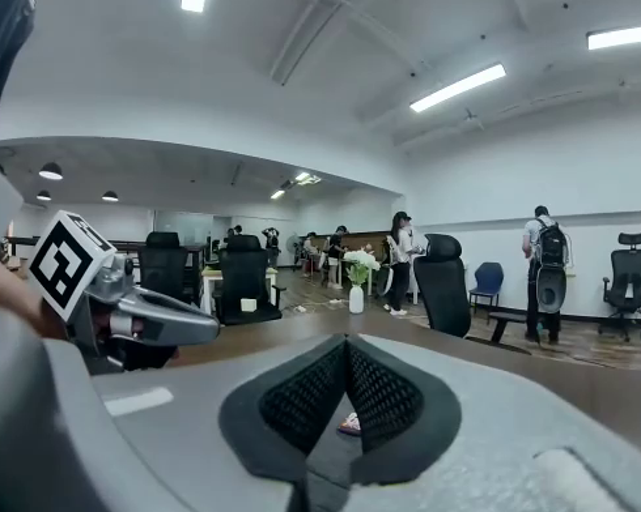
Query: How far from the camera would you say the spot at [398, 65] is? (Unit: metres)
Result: Maybe 1.70 m.
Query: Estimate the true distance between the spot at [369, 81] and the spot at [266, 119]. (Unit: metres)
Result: ~1.52 m
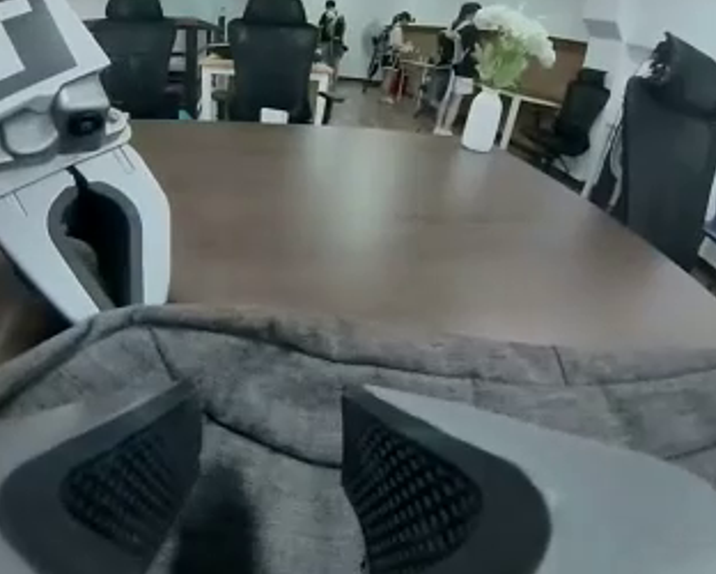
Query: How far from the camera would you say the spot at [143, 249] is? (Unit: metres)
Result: Maybe 0.16 m.
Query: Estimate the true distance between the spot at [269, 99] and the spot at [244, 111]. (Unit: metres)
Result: ~0.14 m
